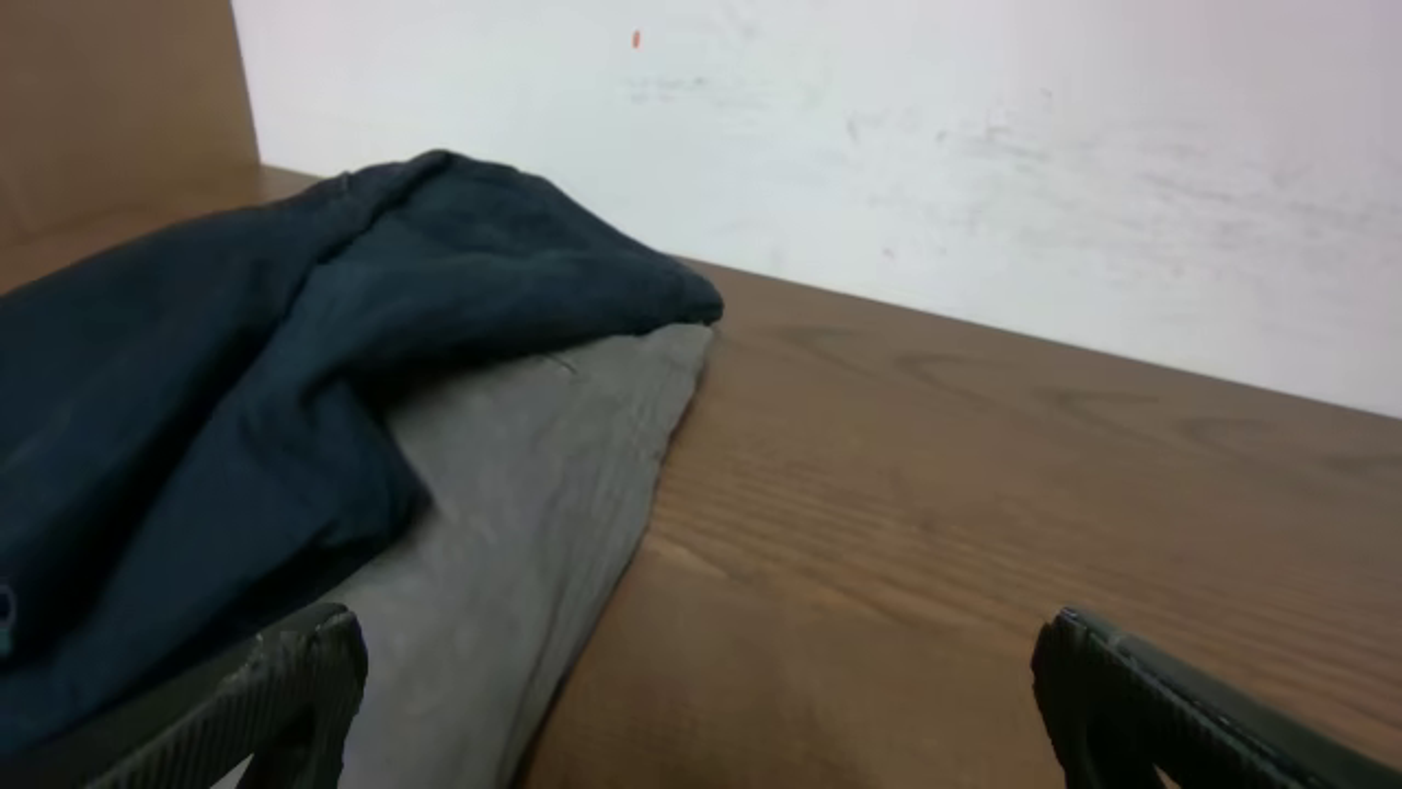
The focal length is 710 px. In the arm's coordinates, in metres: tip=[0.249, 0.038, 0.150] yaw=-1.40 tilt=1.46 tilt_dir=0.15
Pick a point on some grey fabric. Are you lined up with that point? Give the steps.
Grey fabric: at (526, 527)
Where the gripper would land if lowered straight down: below the image
Gap right in the image ≈ -0.049 m
Gap up in the image ≈ 0.139 m
Image right, in the arm's axes = (cos(yaw), sin(yaw)) = (cos(-1.40), sin(-1.40)) = (0.170, -0.985)
Image up, in the arm's axes = (-sin(yaw), cos(yaw)) = (0.985, 0.170)
Move = gap right × image right + gap up × image up = -0.049 × (0.170, -0.985) + 0.139 × (0.985, 0.170) = (0.129, 0.072) m
Goal = tip + move = (0.249, 0.038) + (0.129, 0.072) = (0.378, 0.110) m
Distance to move = √(0.129² + 0.072²) = 0.148 m
Lined up (within 0.02 m)? 0.148 ≥ 0.02, so no
